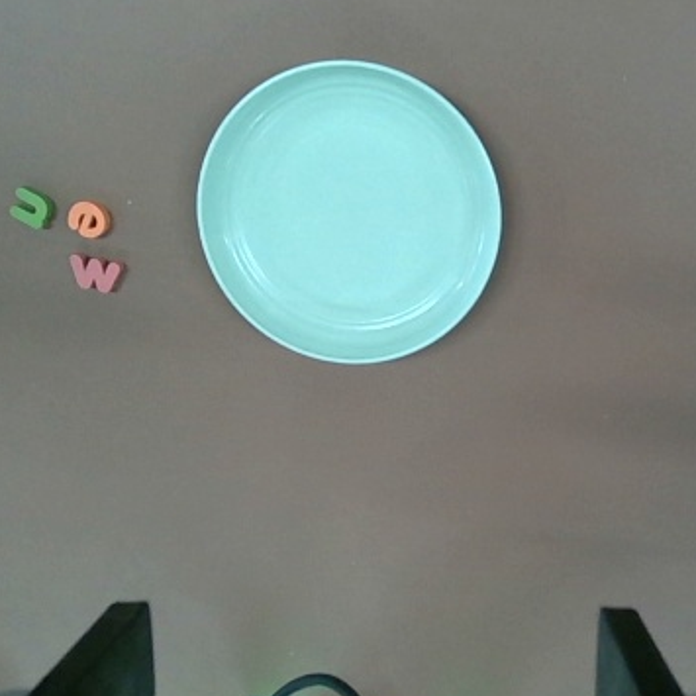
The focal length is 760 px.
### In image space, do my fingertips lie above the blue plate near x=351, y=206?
No.

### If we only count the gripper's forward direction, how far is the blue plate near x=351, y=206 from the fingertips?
About 36.4 cm.

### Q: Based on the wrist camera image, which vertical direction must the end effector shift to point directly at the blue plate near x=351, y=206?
Up.

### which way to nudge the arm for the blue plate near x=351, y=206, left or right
Left.

